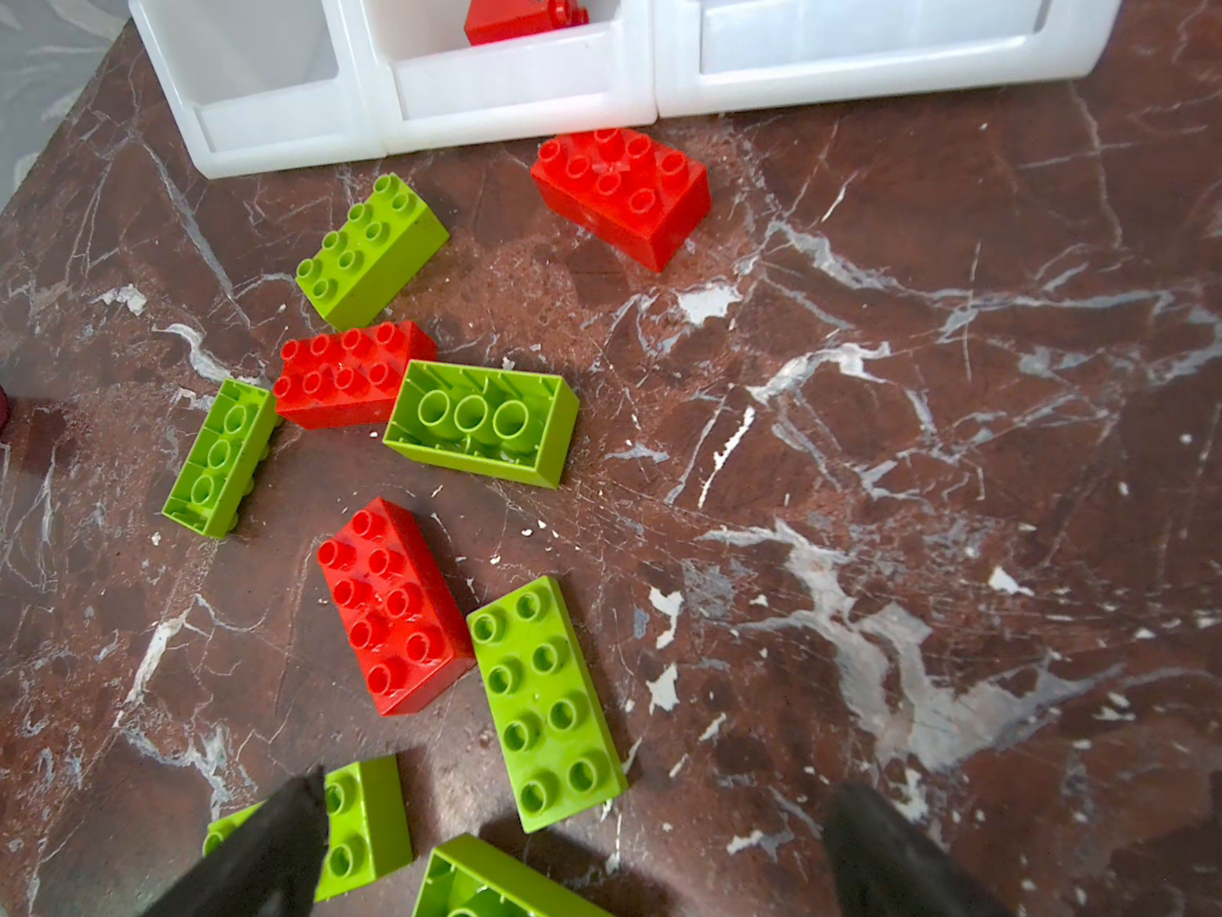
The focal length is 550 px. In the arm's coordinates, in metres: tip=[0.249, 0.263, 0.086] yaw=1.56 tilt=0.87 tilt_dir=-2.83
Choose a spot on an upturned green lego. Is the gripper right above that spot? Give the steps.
Upturned green lego: pixel (526, 913)
Going straight down, the gripper lands at: (657, 760)
Offset right in the image ≈ -0.036 m
Offset up in the image ≈ -0.035 m
Image right, in the arm's axes = (cos(yaw), sin(yaw)) = (cos(1.56), sin(1.56)) = (0.011, 1.000)
Image up, in the arm's axes = (-sin(yaw), cos(yaw)) = (-1.000, 0.011)
Move = offset right × image right + offset up × image up = -0.036 × (0.011, 1.000) + (-0.035) × (-1.000, 0.011) = (0.035, -0.036) m
New position = tip + move = (0.249, 0.263) + (0.035, -0.036) = (0.284, 0.227) m
Length of the move = √(0.035² + (-0.036)²) = 0.050 m
Lined up (within 0.02 m)? 0.050 ≥ 0.02, so no
